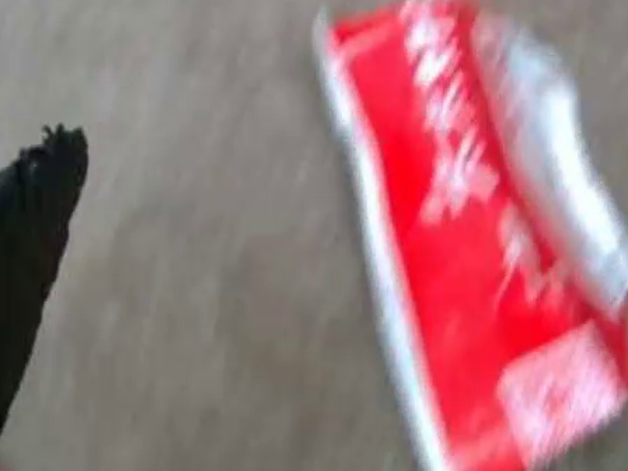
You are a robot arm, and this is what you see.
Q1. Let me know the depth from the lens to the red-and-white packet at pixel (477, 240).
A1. 26.9 centimeters.

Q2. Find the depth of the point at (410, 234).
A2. 26.9 centimeters.

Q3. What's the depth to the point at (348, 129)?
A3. 28.2 centimeters.

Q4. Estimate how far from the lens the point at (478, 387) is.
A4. 24.7 centimeters.

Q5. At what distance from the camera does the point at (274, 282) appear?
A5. 27.6 centimeters.

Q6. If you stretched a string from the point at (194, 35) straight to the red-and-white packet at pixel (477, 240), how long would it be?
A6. 14.9 centimeters.

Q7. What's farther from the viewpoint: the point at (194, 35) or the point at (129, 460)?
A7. The point at (194, 35).

